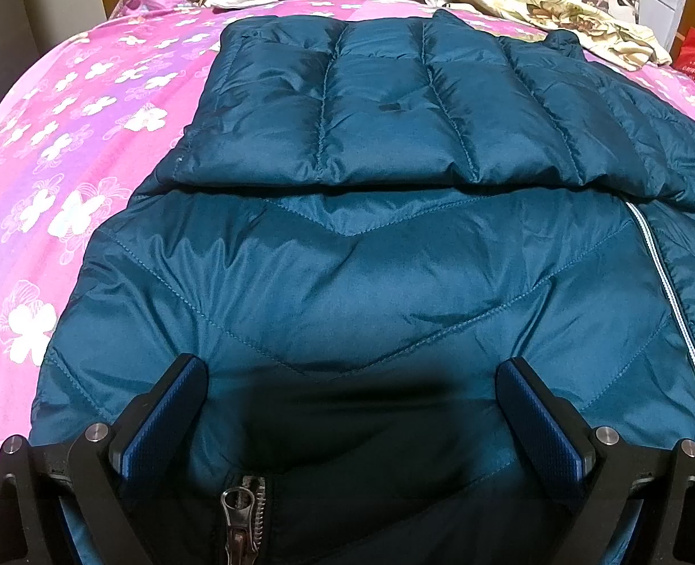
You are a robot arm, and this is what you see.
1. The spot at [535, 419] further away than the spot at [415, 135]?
Nope
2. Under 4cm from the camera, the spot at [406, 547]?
Nope
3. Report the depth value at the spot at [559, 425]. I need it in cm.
About 7.1cm
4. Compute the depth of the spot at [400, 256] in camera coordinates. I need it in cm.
About 12.5cm
